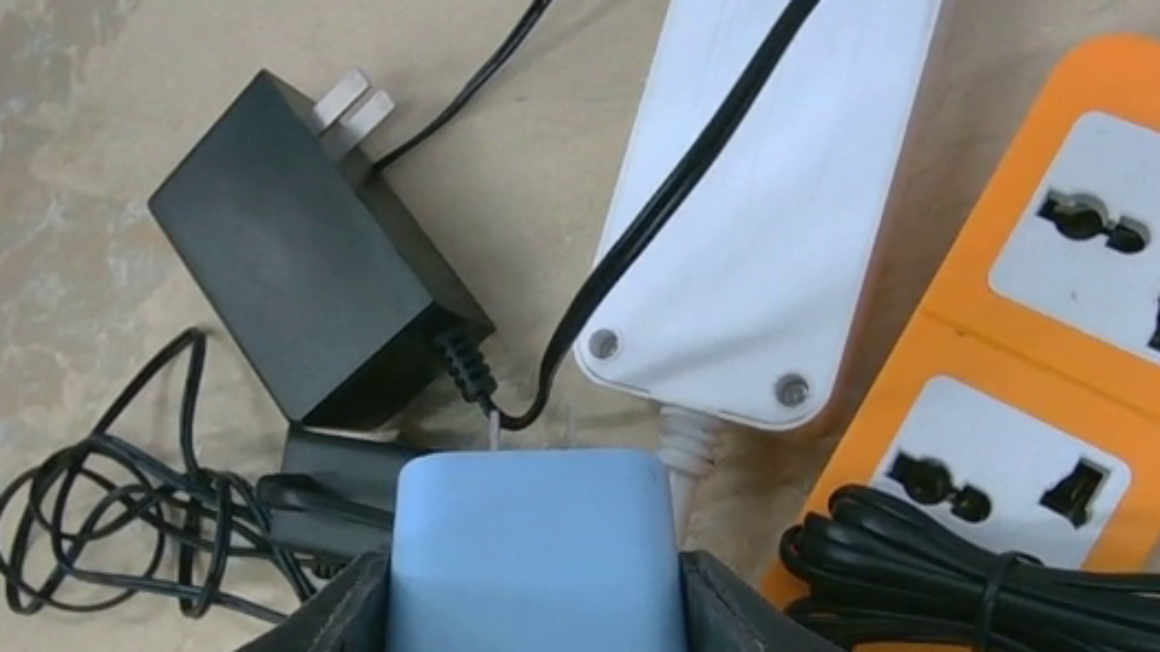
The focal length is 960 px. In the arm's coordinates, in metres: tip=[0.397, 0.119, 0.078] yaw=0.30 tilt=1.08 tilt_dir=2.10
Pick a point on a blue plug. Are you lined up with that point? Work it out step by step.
Blue plug: pixel (538, 615)
Going straight down, the gripper lands at: (537, 587)
Offset right in the image: about 0.008 m
Offset up in the image: about -0.005 m
Image right, in the arm's axes = (cos(yaw), sin(yaw)) = (cos(0.30), sin(0.30)) = (0.955, 0.296)
Image up, in the arm's axes = (-sin(yaw), cos(yaw)) = (-0.296, 0.955)
Move = offset right * image right + offset up * image up = 0.008 * (0.955, 0.296) + (-0.005) * (-0.296, 0.955) = (0.009, -0.002) m
Goal = tip + move = (0.397, 0.119) + (0.009, -0.002) = (0.406, 0.117) m
Distance to move = sqrt(0.009^2 + (-0.002)^2) = 0.009 m
Lined up (within 0.02 m)? 0.009 < 0.02, so yes
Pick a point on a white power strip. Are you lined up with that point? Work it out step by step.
White power strip: pixel (778, 162)
Going straight down, the gripper lands at: (537, 587)
Offset right in the image: about 0.036 m
Offset up in the image: about 0.077 m
Image right, in the arm's axes = (cos(yaw), sin(yaw)) = (cos(0.30), sin(0.30)) = (0.955, 0.296)
Image up, in the arm's axes = (-sin(yaw), cos(yaw)) = (-0.296, 0.955)
Move = offset right * image right + offset up * image up = 0.036 * (0.955, 0.296) + 0.077 * (-0.296, 0.955) = (0.012, 0.084) m
Goal = tip + move = (0.397, 0.119) + (0.012, 0.084) = (0.409, 0.203) m
Distance to move = sqrt(0.012^2 + 0.084^2) = 0.085 m
Lined up (within 0.02 m)? 0.085 >= 0.02, so no
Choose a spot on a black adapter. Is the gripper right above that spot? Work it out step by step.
Black adapter: pixel (314, 284)
Going straight down, the gripper lands at: (537, 587)
Offset right in the image: about -0.062 m
Offset up in the image: about 0.065 m
Image right, in the arm's axes = (cos(yaw), sin(yaw)) = (cos(0.30), sin(0.30)) = (0.955, 0.296)
Image up, in the arm's axes = (-sin(yaw), cos(yaw)) = (-0.296, 0.955)
Move = offset right * image right + offset up * image up = -0.062 * (0.955, 0.296) + 0.065 * (-0.296, 0.955) = (-0.078, 0.044) m
Goal = tip + move = (0.397, 0.119) + (-0.078, 0.044) = (0.319, 0.163) m
Distance to move = sqrt((-0.078)^2 + 0.044^2) = 0.090 m
Lined up (within 0.02 m)? 0.090 >= 0.02, so no
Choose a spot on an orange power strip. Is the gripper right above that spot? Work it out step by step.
Orange power strip: pixel (1121, 339)
Going straight down, the gripper lands at: (537, 587)
Offset right in the image: about 0.087 m
Offset up in the image: about 0.038 m
Image right, in the arm's axes = (cos(yaw), sin(yaw)) = (cos(0.30), sin(0.30)) = (0.955, 0.296)
Image up, in the arm's axes = (-sin(yaw), cos(yaw)) = (-0.296, 0.955)
Move = offset right * image right + offset up * image up = 0.087 * (0.955, 0.296) + 0.038 * (-0.296, 0.955) = (0.072, 0.062) m
Goal = tip + move = (0.397, 0.119) + (0.072, 0.062) = (0.469, 0.181) m
Distance to move = sqrt(0.072^2 + 0.062^2) = 0.095 m
Lined up (within 0.02 m)? 0.095 >= 0.02, so no
